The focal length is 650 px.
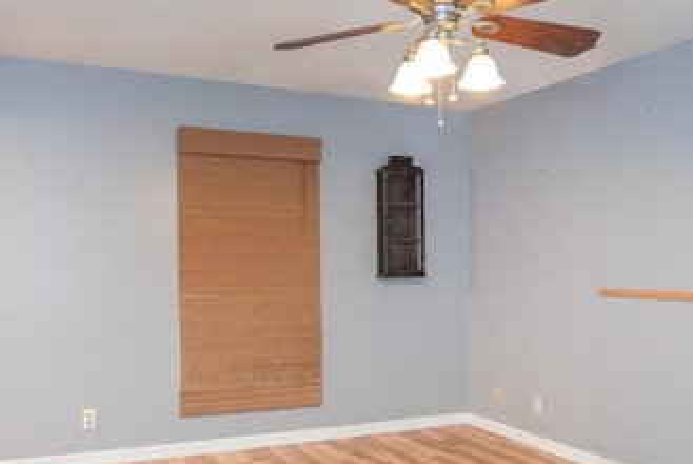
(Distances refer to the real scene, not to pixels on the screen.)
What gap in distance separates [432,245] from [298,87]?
1584 millimetres

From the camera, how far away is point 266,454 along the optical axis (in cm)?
425

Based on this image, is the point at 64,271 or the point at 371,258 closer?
the point at 64,271

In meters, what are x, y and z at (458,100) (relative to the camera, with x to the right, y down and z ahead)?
(0.81, -0.95, 4.85)

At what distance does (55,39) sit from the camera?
11.8 feet

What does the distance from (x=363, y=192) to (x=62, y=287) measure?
2178 mm

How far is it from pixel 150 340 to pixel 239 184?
1.18 metres

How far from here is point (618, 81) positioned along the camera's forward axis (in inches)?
158

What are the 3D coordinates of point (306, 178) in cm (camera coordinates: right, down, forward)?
(-29, -37, 467)

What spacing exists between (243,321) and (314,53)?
1.81m

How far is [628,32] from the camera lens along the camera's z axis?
11.5 feet

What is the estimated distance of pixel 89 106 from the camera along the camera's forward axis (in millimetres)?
4087

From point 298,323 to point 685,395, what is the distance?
243cm

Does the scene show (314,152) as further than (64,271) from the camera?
Yes

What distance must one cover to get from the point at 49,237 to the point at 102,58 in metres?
1.12

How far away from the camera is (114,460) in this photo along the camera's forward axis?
4.00 m

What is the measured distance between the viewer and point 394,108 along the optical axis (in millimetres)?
5053

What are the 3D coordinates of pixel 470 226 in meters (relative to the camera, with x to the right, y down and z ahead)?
(0.98, -0.03, 5.20)

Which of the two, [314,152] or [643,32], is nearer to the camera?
[643,32]

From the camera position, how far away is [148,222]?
13.7 feet

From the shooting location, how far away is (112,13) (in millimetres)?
3227
